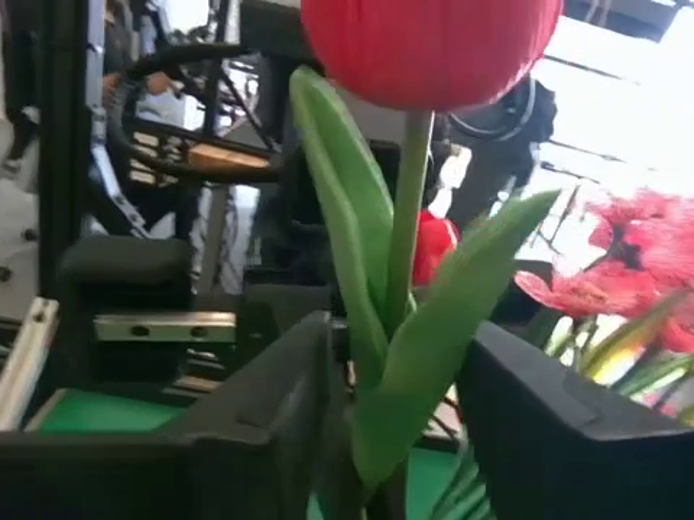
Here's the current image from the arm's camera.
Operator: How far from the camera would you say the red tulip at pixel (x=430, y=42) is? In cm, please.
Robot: 6.8
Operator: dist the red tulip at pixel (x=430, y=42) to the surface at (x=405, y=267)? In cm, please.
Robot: 4.5
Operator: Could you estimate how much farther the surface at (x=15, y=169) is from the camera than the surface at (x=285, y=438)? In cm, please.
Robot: 196.6
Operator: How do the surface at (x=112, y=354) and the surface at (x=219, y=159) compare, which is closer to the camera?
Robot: surface at (x=112, y=354)
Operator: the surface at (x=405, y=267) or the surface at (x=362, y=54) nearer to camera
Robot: surface at (x=362, y=54)
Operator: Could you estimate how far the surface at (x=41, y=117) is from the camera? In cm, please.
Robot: 38.8
